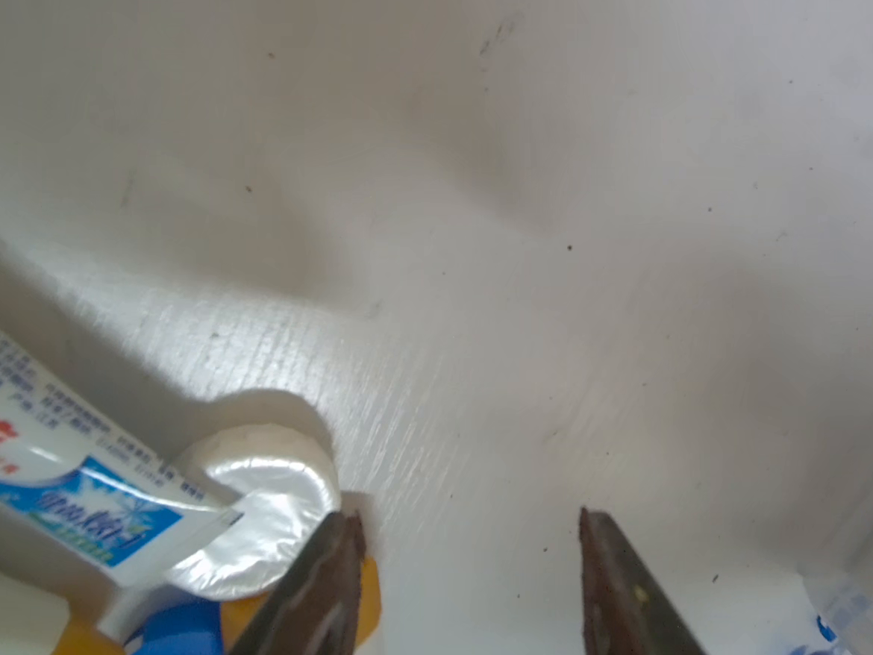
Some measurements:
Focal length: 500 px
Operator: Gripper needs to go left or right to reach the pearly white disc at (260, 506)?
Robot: left
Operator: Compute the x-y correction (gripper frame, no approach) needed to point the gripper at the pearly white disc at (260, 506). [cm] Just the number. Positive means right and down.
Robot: (-5.3, 2.3)
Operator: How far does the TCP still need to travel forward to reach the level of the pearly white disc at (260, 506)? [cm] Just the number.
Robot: 2.4
